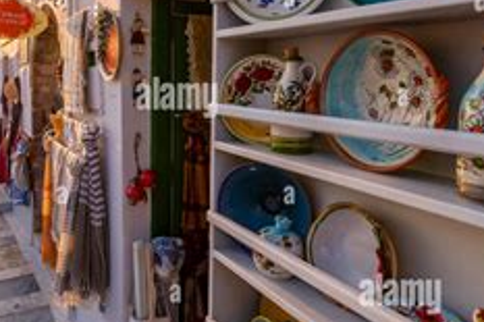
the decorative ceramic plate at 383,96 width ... 0.25m
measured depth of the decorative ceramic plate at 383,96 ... 0.88m
